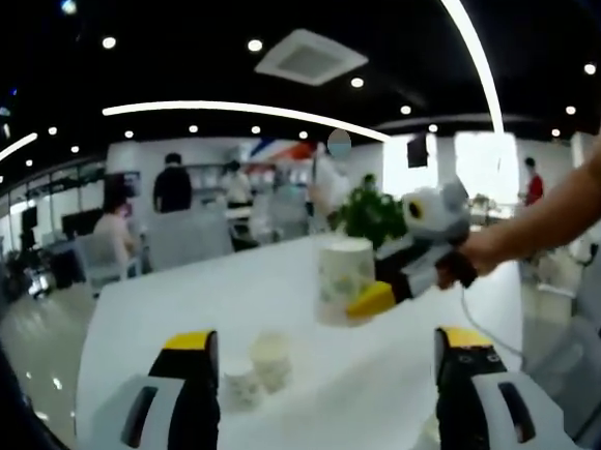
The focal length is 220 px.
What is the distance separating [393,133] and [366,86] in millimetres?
2552

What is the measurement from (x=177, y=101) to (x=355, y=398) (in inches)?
144.66

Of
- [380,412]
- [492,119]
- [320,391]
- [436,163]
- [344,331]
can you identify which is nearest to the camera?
[380,412]

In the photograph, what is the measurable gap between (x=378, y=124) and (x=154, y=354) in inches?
224.21

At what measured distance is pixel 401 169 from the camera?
17.440 feet

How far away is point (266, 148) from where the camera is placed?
541.8 cm

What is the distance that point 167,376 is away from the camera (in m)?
0.060

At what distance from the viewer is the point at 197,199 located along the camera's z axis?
4.510 m

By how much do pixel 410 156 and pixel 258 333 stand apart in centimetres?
226.7

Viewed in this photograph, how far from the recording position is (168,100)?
8.390 ft

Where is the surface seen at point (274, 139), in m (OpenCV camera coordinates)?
(-0.722, -2.263, 5.513)

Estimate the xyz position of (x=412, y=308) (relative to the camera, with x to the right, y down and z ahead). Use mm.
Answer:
(292, 219, 497)

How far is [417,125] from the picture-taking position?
4.669 meters

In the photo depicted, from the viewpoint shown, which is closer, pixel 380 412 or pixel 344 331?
pixel 380 412

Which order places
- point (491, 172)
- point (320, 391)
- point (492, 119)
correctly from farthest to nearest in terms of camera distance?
point (491, 172), point (492, 119), point (320, 391)

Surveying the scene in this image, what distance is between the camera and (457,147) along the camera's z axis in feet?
13.254

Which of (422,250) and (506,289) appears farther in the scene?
(506,289)

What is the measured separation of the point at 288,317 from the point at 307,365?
182mm

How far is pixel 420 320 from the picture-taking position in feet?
1.449

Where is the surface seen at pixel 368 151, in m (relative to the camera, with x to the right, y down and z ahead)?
(1.880, -2.104, 5.825)

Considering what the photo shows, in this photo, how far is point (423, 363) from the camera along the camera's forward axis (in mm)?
303

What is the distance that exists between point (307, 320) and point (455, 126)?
5.688 m

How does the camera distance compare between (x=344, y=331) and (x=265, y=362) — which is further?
(x=344, y=331)
